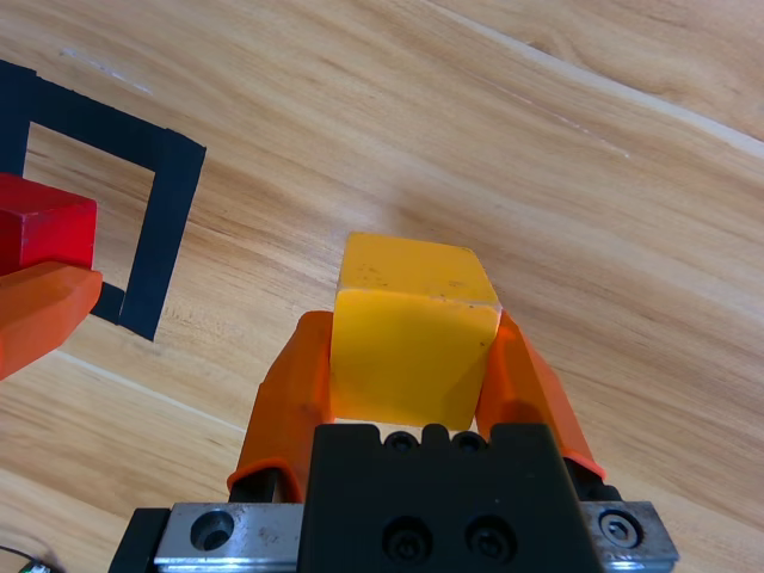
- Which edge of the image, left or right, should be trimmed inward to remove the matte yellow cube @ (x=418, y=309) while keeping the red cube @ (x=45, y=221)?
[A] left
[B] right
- B
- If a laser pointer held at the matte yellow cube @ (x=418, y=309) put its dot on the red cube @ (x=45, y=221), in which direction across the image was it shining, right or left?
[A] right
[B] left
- B
